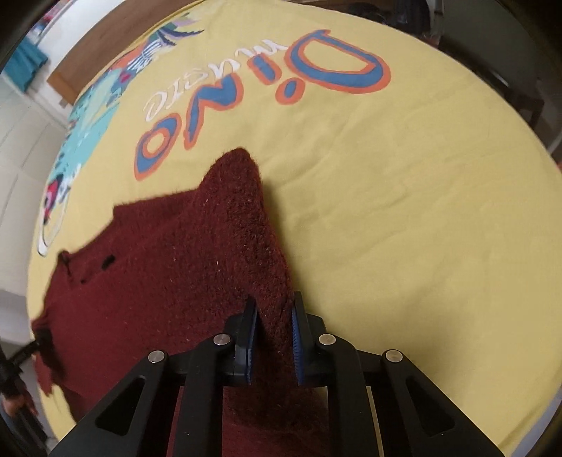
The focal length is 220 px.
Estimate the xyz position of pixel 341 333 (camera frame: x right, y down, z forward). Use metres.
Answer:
(0.039, 0.057, 0.120)

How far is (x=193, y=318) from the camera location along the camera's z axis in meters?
0.135

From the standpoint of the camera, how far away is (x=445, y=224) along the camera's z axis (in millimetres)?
117

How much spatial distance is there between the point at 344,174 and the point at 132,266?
0.629ft

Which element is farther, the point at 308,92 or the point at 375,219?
the point at 308,92

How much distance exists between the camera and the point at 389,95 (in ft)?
0.523

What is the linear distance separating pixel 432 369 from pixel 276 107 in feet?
0.828

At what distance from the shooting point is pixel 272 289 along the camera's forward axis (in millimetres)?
115

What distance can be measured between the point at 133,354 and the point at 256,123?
0.240 metres

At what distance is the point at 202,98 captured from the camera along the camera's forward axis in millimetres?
228

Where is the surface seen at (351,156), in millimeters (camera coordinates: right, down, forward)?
(56, -63, 149)

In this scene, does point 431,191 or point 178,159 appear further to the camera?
point 178,159

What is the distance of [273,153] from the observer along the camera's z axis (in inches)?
6.58

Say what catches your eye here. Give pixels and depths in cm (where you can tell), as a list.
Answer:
- yellow cloth [404, 211]: 12.8 cm
- dark chair [509, 88]

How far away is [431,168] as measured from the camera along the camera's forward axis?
129 millimetres

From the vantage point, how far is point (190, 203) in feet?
0.516

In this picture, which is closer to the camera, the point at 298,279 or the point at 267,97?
the point at 298,279

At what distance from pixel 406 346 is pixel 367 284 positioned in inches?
1.92
